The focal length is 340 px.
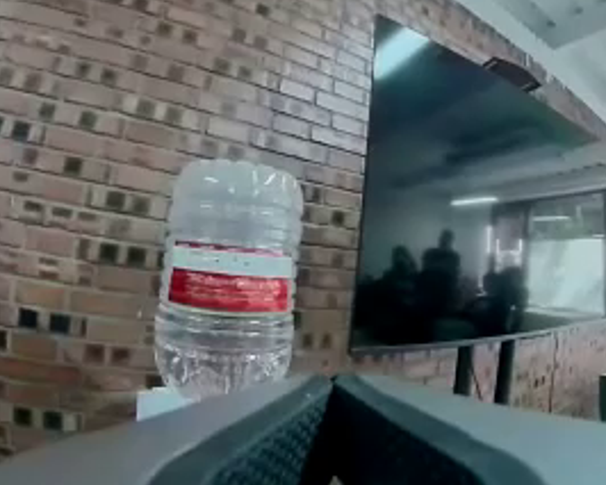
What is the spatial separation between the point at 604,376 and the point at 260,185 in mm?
2181

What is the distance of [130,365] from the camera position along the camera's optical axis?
0.82 metres

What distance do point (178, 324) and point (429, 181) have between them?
1.844ft

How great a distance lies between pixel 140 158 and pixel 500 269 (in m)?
0.95

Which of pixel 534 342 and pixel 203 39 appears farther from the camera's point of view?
pixel 534 342

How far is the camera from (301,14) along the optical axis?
101.4cm

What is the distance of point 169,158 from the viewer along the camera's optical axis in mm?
857

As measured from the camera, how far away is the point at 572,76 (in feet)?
6.41

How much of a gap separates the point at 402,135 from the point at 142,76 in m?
0.69

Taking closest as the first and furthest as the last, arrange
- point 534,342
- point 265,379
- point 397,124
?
point 265,379
point 397,124
point 534,342

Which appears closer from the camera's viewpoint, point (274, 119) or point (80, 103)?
point (80, 103)

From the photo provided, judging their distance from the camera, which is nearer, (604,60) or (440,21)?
(440,21)

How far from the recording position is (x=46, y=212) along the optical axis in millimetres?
736

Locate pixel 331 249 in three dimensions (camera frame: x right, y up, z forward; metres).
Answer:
(0.086, -0.022, 1.051)

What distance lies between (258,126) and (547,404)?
2071mm

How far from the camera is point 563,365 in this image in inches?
66.75

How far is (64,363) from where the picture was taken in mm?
750

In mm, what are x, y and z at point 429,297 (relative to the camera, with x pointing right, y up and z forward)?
(263, -119, 694)

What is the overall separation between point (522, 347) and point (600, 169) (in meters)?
0.92

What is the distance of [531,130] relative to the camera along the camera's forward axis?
872mm

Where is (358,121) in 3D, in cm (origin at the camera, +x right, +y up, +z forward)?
(18.5, 40.7, 110.1)

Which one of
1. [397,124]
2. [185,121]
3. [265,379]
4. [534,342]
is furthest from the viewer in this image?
[534,342]

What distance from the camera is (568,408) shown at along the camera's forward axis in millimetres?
1749
